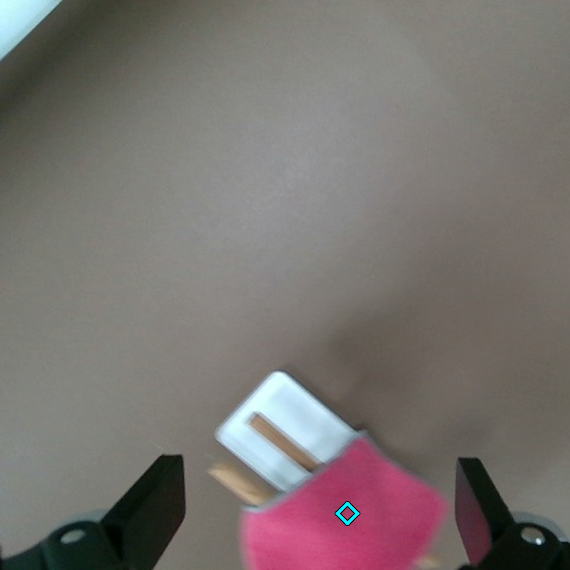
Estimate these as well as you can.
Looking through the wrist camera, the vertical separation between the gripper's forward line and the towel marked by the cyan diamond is 17 centimeters down.
